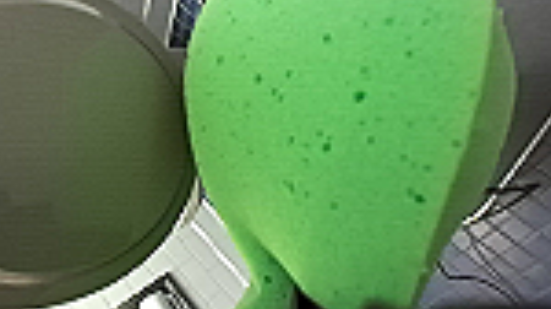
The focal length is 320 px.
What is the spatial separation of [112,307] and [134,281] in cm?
9.7

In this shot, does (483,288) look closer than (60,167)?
No

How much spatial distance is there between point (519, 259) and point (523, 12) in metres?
0.554

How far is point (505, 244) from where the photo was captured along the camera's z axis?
67.8 centimetres

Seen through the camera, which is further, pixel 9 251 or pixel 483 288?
pixel 483 288

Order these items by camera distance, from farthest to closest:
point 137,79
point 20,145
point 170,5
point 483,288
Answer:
point 170,5 > point 483,288 > point 137,79 > point 20,145

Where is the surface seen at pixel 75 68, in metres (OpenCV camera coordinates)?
(-0.077, -0.033, 0.123)

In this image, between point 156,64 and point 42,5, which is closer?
point 42,5

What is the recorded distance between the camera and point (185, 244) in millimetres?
1182

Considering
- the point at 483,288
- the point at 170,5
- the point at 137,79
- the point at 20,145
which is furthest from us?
the point at 170,5

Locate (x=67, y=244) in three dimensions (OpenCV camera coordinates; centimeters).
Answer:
(-8.3, 3.6, 12.8)

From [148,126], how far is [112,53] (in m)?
0.034

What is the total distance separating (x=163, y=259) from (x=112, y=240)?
1109 millimetres

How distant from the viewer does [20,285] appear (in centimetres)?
12.2

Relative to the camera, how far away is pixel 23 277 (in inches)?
4.81

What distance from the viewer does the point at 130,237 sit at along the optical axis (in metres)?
0.143

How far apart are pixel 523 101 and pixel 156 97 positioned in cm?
39.9

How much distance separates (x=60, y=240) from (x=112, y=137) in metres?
0.045

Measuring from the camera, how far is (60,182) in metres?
0.122

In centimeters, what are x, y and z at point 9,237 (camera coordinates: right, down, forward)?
(-9.6, 3.0, 11.5)

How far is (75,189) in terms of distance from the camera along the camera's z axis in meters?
0.126

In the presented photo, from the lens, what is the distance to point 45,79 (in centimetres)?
11.7

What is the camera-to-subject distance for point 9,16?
10.8cm
